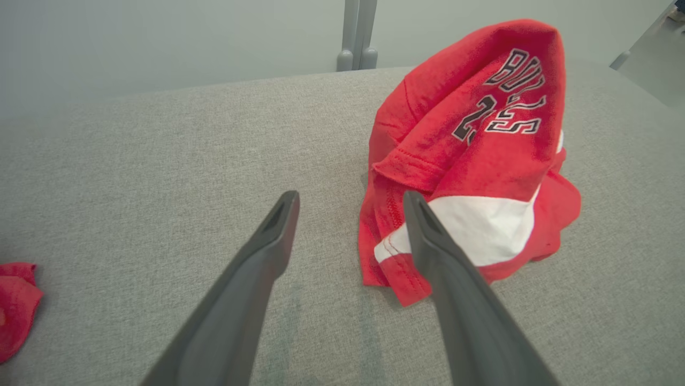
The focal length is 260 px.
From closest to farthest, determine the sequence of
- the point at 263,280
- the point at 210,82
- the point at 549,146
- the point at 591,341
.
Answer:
the point at 263,280, the point at 549,146, the point at 591,341, the point at 210,82

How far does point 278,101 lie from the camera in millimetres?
311

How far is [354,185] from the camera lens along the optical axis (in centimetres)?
24.0

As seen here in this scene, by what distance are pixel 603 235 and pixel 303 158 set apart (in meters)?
0.30

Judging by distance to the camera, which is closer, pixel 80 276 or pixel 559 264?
pixel 80 276

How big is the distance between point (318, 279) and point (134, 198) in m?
0.17

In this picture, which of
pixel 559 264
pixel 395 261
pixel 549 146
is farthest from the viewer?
pixel 559 264

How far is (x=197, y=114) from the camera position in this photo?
28.5cm

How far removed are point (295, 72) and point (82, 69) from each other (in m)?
0.42

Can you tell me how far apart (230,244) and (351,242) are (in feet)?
0.31

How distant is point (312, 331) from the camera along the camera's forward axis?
0.566 feet

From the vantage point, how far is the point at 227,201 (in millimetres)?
220

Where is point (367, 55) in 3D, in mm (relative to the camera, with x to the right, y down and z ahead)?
(65, -326, 656)

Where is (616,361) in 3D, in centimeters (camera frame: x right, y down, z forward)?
(20.8, 13.4, 18.2)

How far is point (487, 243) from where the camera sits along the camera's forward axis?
0.13 m

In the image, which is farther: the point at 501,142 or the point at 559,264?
the point at 559,264

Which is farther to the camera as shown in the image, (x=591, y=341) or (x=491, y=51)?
(x=591, y=341)

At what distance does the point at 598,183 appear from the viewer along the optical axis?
27.6 cm

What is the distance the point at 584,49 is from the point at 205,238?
49.39 inches

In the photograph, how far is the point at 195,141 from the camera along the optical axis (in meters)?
0.26

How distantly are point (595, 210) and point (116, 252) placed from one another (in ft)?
1.41

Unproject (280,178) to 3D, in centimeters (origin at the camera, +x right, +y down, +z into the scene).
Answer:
(-5.6, -0.5, 23.7)

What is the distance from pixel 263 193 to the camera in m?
0.23
